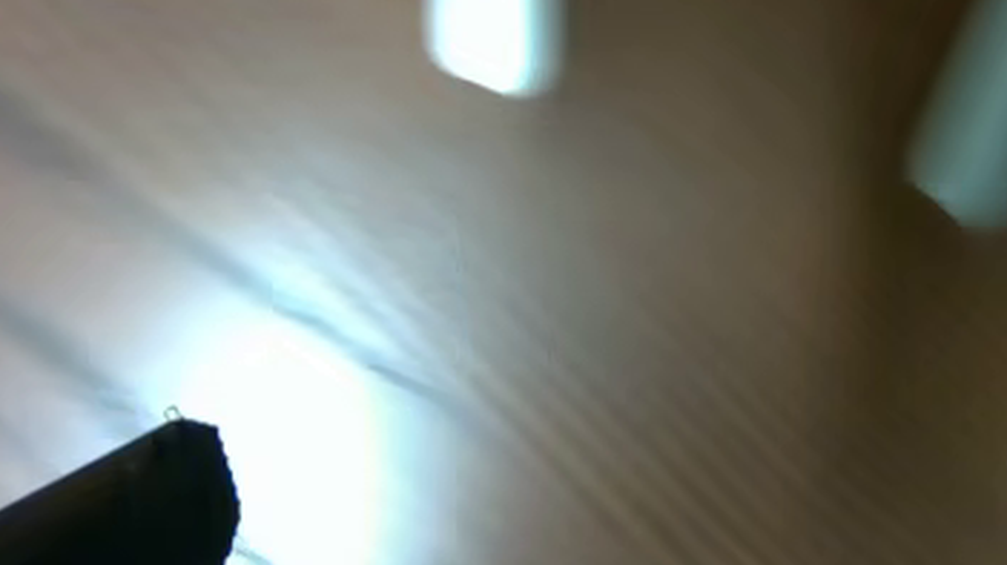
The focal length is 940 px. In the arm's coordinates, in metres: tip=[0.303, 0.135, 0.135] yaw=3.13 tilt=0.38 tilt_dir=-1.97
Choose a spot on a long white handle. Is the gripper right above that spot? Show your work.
Long white handle: pixel (489, 18)
Going straight down, the gripper lands at: (555, 220)
Offset right in the image ~ -0.017 m
Offset up in the image ~ 0.051 m
Image right, in the arm's axes = (cos(yaw), sin(yaw)) = (cos(3.13), sin(3.13)) = (-1.000, 0.012)
Image up, in the arm's axes = (-sin(yaw), cos(yaw)) = (-0.012, -1.000)
Move = offset right * image right + offset up * image up = -0.017 * (-1.000, 0.012) + 0.051 * (-0.012, -1.000) = (0.016, -0.051) m
Target = tip + move = (0.303, 0.135) + (0.016, -0.051) = (0.319, 0.084) m
Distance to move = sqrt(0.016**2 + (-0.051)**2) = 0.053 m
Lined up (within 0.02 m)? 0.053 >= 0.02, so no
